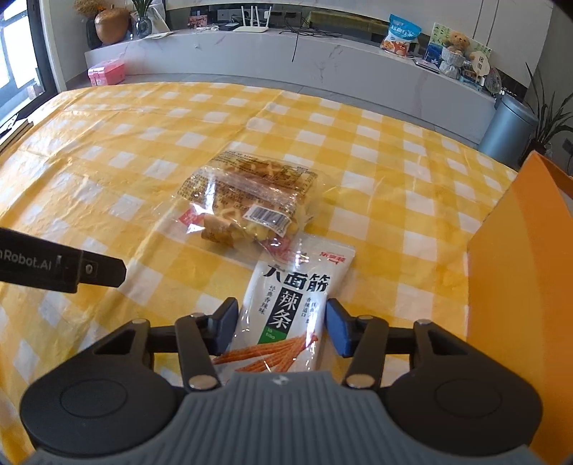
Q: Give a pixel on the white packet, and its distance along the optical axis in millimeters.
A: column 292, row 304, 142mm
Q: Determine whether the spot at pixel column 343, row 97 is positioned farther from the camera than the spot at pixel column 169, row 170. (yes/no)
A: Yes
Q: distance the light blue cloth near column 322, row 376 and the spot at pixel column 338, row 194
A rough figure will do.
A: The camera can't see the light blue cloth from here.
